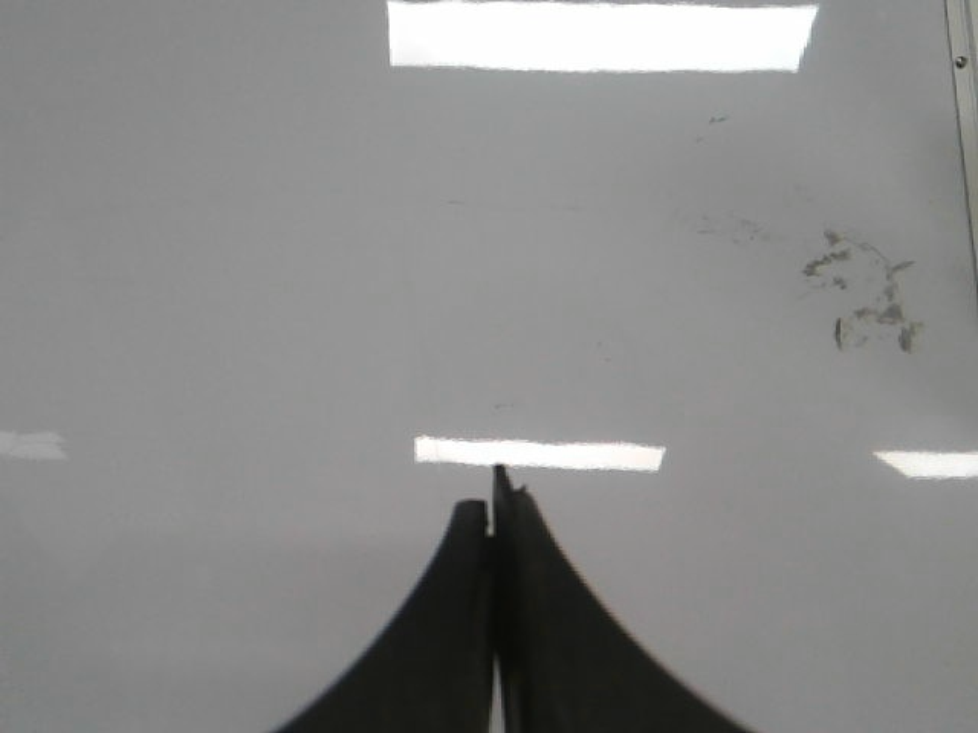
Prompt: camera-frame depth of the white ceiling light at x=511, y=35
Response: 37.8 cm

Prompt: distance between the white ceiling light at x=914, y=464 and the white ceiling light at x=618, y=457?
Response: 13.2 cm

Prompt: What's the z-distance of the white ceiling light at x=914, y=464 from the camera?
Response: 33.9 cm

